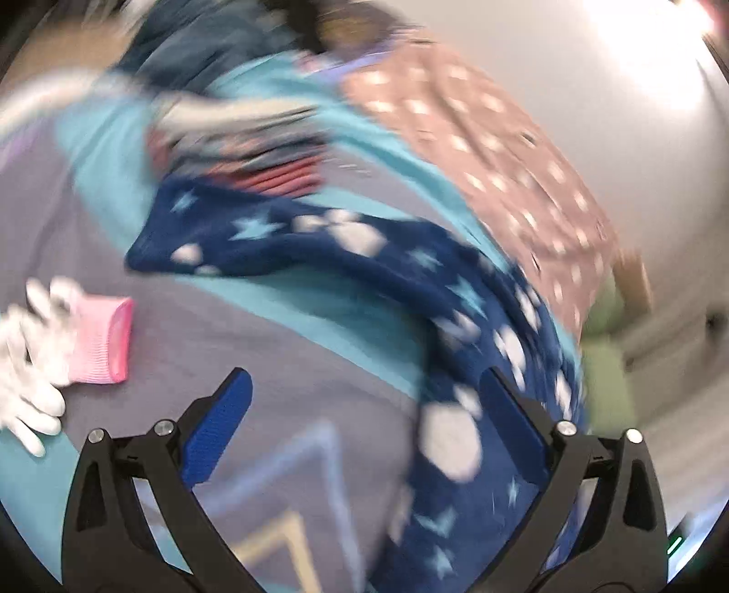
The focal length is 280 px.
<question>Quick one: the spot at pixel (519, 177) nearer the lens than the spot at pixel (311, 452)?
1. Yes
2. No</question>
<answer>2</answer>
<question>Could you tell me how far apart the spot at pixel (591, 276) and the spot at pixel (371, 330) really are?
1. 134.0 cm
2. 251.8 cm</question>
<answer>1</answer>
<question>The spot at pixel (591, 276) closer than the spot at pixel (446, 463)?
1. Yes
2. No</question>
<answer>2</answer>
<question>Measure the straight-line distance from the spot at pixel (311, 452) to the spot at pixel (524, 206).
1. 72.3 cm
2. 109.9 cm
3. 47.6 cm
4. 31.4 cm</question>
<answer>2</answer>
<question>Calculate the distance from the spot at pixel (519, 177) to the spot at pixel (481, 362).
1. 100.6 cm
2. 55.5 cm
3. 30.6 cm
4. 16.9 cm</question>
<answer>1</answer>
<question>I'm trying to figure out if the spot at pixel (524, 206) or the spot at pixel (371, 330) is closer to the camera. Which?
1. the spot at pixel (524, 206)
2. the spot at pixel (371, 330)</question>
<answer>2</answer>
